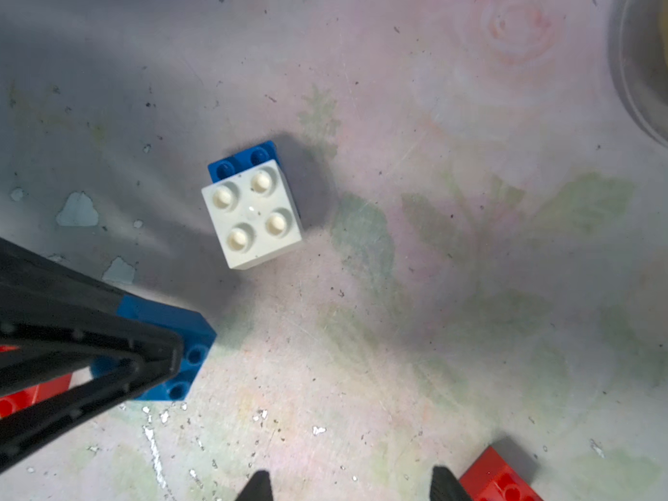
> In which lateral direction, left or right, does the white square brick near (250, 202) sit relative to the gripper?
left
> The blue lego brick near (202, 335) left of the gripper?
yes
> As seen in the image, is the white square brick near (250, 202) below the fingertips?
no
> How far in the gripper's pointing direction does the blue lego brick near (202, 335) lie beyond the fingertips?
4.8 cm
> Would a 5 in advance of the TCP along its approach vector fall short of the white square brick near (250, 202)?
no
